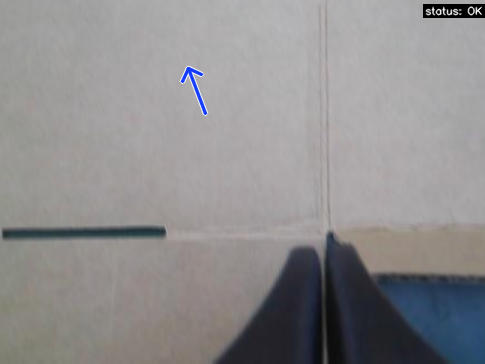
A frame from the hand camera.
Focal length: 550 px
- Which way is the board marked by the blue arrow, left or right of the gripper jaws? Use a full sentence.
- In the photo, the board marked by the blue arrow is found to the left of the gripper.
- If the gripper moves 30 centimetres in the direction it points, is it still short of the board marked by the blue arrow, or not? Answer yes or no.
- no
